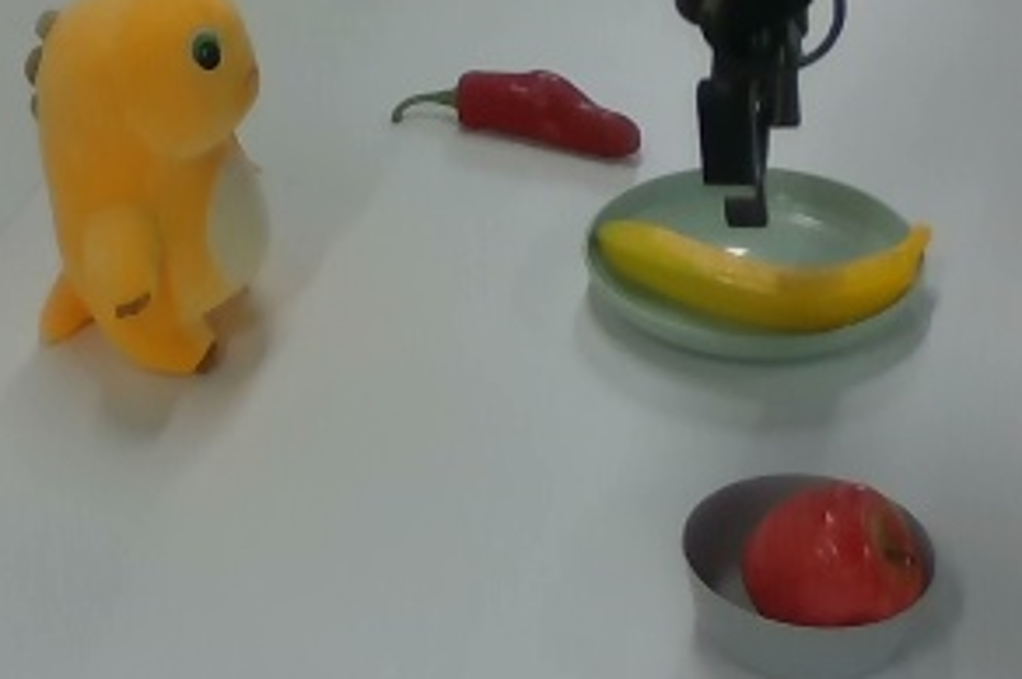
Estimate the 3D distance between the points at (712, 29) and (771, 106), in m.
0.054
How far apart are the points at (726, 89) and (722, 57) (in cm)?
2.8
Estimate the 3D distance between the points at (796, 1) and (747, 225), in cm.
13.0
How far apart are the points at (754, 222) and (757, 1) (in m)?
0.126
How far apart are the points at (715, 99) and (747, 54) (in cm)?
3.2
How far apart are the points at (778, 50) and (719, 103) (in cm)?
5.5
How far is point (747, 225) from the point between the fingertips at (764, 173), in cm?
4.9
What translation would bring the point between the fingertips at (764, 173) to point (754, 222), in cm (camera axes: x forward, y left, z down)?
-4.4, 1.7, 3.1
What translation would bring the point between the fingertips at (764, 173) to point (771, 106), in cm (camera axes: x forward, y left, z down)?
-7.3, 1.6, -2.7
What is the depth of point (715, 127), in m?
1.094
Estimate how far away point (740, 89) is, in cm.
107.9
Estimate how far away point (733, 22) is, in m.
1.086
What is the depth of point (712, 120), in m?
1.092
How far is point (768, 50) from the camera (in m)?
1.115
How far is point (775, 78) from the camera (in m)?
1.112
